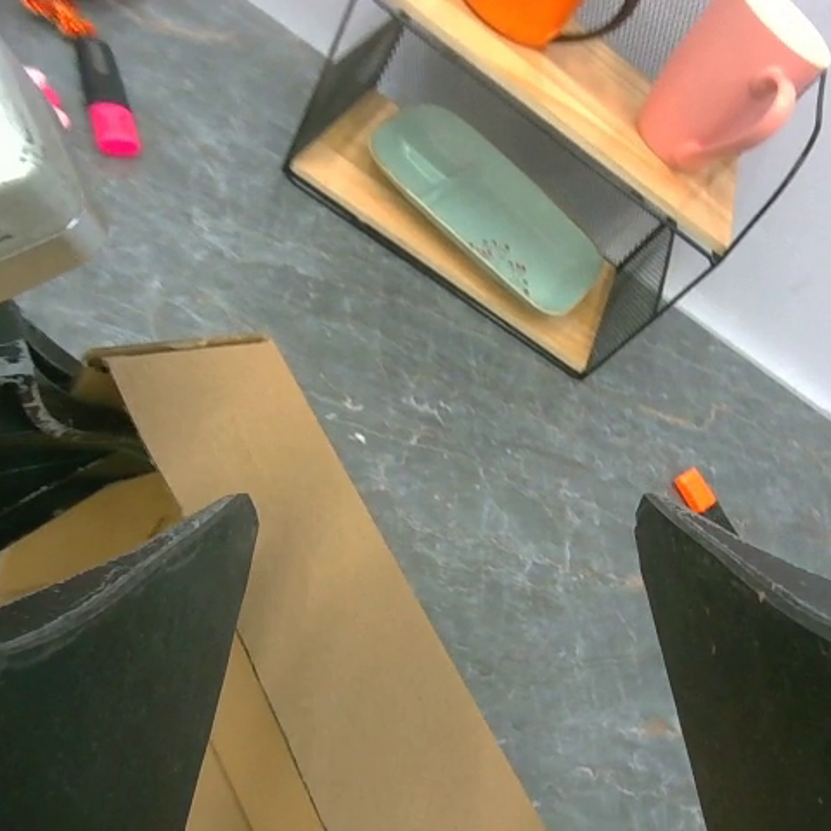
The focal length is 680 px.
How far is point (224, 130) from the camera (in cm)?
51.8
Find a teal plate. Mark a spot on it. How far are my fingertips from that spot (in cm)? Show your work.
Where the fingertips would meet: at (443, 512), depth ≈ 14.9 cm
Teal plate: at (449, 172), depth ≈ 58.0 cm
Forward = object depth - fingertip depth = 58.0 - 14.9 = 43.1 cm
Right of the fingertips ≈ 0.0 cm
Down from the fingertips ≈ -23.1 cm
Total distance = √(forward² + right² + down²) = √(43.1² + 0.0² + (-23.1)²) = 48.9 cm
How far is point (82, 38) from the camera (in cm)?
48.1
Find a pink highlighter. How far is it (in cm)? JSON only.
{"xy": [103, 87], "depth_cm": 46.1}
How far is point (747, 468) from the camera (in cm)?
63.4
